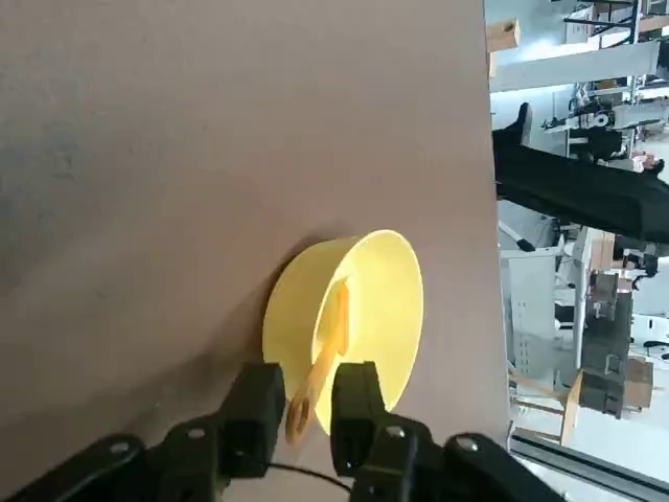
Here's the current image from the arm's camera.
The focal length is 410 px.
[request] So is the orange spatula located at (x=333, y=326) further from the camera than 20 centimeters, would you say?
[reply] yes
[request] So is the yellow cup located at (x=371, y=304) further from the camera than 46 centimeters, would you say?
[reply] no
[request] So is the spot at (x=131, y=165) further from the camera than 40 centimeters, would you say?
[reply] no
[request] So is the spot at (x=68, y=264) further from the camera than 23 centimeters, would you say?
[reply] no
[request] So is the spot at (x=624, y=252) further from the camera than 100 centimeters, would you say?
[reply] yes
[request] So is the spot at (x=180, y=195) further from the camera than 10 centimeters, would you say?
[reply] yes
